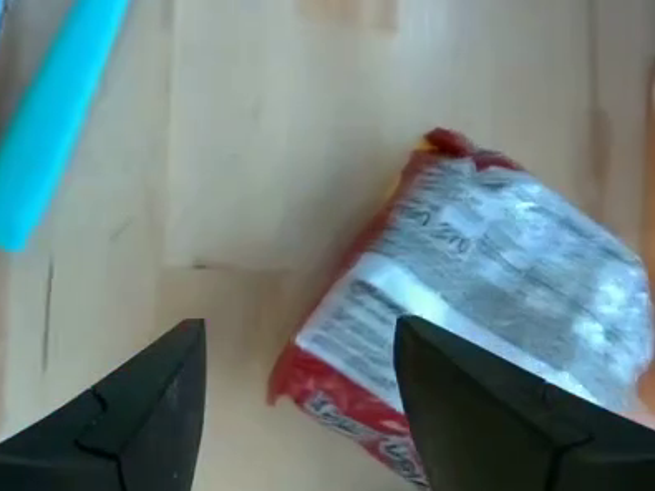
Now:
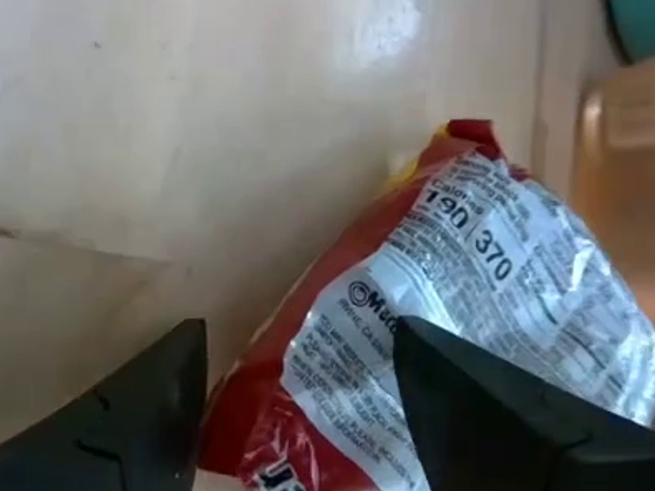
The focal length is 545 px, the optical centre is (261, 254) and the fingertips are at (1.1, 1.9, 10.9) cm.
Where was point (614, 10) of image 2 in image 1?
out of view
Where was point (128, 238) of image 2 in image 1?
[264, 261]
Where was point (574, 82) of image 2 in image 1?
[643, 62]
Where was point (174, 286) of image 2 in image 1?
[294, 286]
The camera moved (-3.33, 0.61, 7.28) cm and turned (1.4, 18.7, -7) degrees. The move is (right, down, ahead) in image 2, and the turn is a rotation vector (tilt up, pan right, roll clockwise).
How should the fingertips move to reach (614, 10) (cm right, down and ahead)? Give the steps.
In image 1: out of view, so can't triangulate
Depth by eye ≈ 23.9 cm
Right of the camera ≈ 15.7 cm
Down from the camera ≈ -10.9 cm
Offset = (right, down, depth) − fingertips = (15.7, -10.9, 23.9) − (1.1, 1.9, 10.9) = (14.6, -12.8, 13.0) cm
Would closing now pinch that exact spot? no
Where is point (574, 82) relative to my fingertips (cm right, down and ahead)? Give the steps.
In image 1: (643, 62)
Lens distortion: small
With the camera's turn undone = (643, 62) rotated by (-1.4, -18.7, 7) degrees = (435, 135)
Parallax in x = 435 − 574 = -139 px
Pixels from centre = 435 − 261 = 174 px
Depth = (focal length × move right − pixels from centre × move ahead) ÷ parallax = (545 × (-3.33) − 174 × 7.28) ÷ (-139) = (-1814.85 − 1266.72) ÷ (-139) = -3081.57 ÷ (-139) = 22.2 cm
Right of the camera ≈ 12.9 cm
Down from the camera ≈ -7.1 cm
Offset = (right, down, depth) − fingertips = (12.9, -7.1, 22.2) − (1.1, 1.9, 10.9) = (11.8, -9.0, 11.3) cm
Would closing now pinch that exact spot? no
